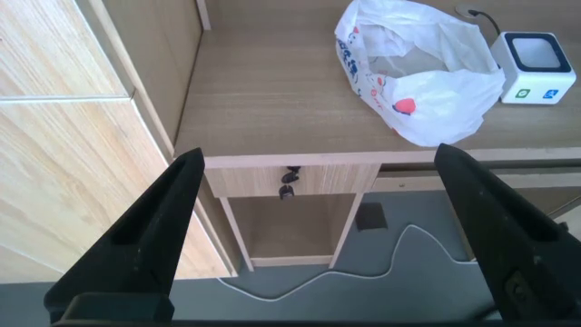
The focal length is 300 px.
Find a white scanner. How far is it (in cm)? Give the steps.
Position in the image: (536, 63)
Edges: (533, 33), (533, 104)
Span in the image = 104 - 33 = 71 px
Actual span: about 12.2 cm
Depth = focal length * actual span / span in the image = 300 * 12.2 / 71 = 51.5 cm
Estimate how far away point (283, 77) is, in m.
0.529
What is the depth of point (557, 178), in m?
0.593
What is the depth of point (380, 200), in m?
1.213
